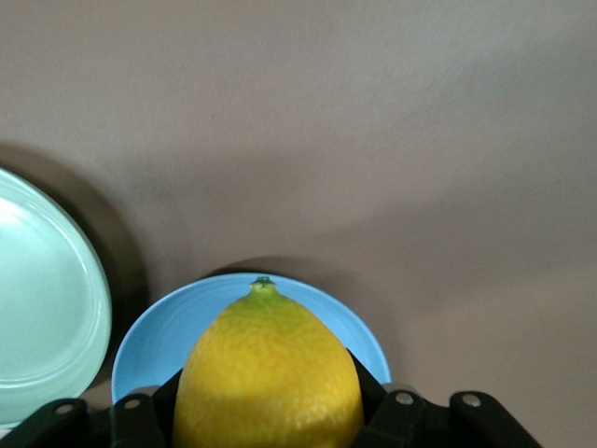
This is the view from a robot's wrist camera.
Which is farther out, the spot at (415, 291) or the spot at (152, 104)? the spot at (415, 291)
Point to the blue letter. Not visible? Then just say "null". null
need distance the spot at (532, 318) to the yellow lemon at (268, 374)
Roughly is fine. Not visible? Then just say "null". around 10 inches
